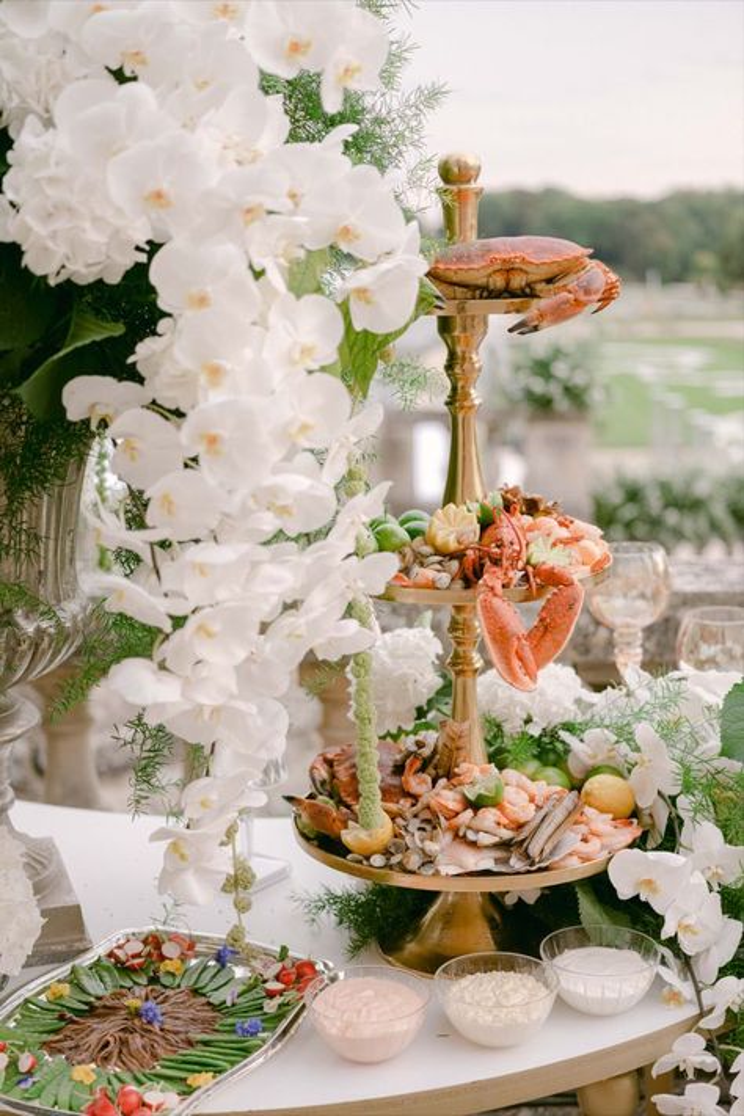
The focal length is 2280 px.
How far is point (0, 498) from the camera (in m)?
2.182
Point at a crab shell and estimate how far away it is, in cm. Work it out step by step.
Position in the image: (507, 262)
Edges: (429, 269), (590, 253)
Apparent size = √((590 - 429)² + (269 - 253)²) = 162 px
Actual size ≈ 16.2 cm
Depth = focal length · actual size / apparent size = 2280 · 16.2 / 162 = 228.0 cm
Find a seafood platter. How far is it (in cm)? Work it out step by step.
Position in the image: (460, 820)
Edges: (291, 798), (636, 838)
Apparent size = √((636 - 291)² + (838 - 798)²) = 347 px
Actual size ≈ 36.3 cm
Depth = focal length · actual size / apparent size = 2280 · 36.3 / 347 = 238.5 cm
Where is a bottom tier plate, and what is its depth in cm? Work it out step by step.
Position in the image: (454, 881)
Edges: (300, 846), (601, 871)
Apparent size = √((601 - 300)² + (871 - 846)²) = 302 px
Actual size ≈ 30.8 cm
Depth = focal length · actual size / apparent size = 2280 · 30.8 / 302 = 232.5 cm
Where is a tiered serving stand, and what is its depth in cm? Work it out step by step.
Position in the image: (465, 481)
Edges: (434, 970), (471, 160)
Apparent size = √((471 - 434)² + (970 - 160)²) = 811 px
Actual size ≈ 86.6 cm
Depth = focal length · actual size / apparent size = 2280 · 86.6 / 811 = 243.5 cm
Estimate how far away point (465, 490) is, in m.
2.427
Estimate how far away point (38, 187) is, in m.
1.780
